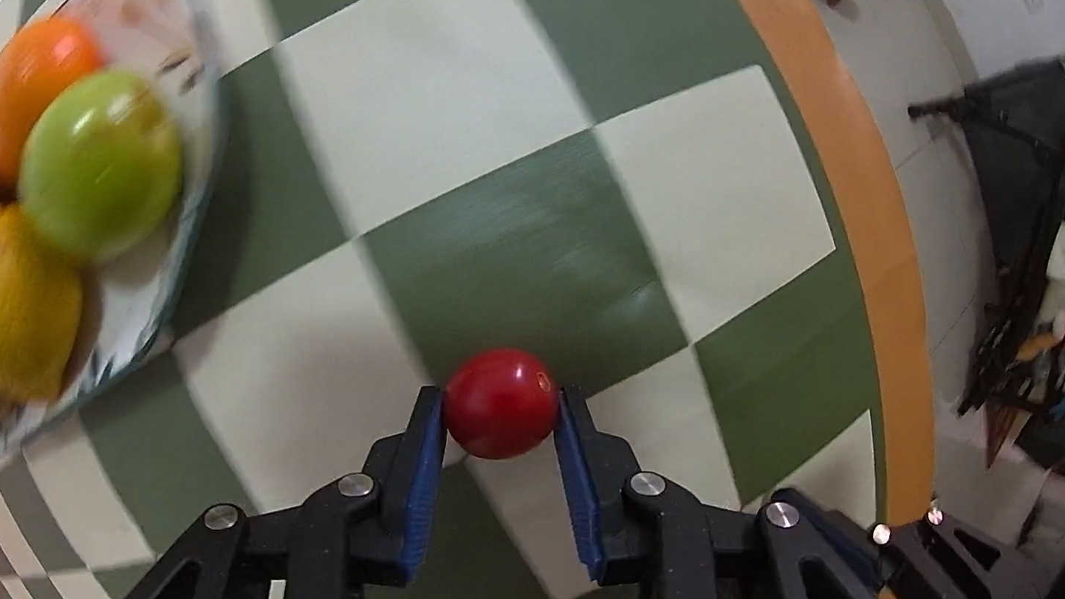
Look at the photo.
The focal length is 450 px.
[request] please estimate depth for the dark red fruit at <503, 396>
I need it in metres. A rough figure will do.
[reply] Maybe 0.11 metres.
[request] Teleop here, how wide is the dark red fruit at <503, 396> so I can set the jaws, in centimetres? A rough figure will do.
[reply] roughly 3 centimetres
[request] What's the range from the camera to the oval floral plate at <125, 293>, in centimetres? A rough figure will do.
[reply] It's 12 centimetres away.
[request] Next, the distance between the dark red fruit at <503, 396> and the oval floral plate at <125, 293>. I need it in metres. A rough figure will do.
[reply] Best guess: 0.13 metres.
